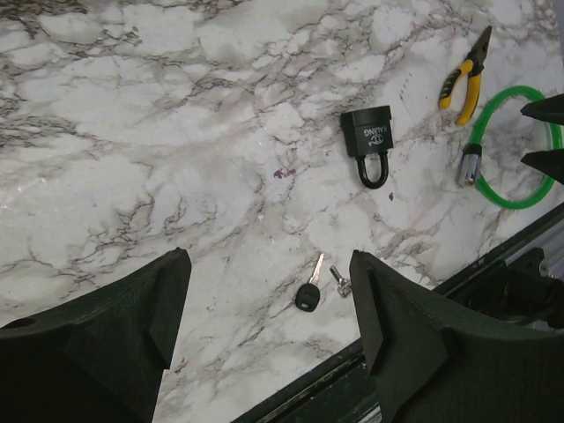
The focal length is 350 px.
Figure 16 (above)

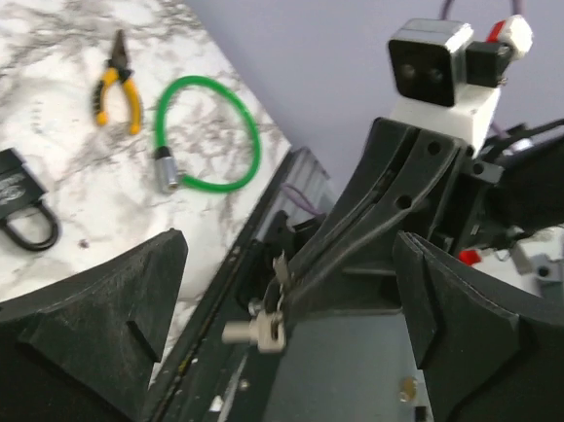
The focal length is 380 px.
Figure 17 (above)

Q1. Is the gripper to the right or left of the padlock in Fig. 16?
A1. left

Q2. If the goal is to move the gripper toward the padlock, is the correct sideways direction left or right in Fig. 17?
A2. left

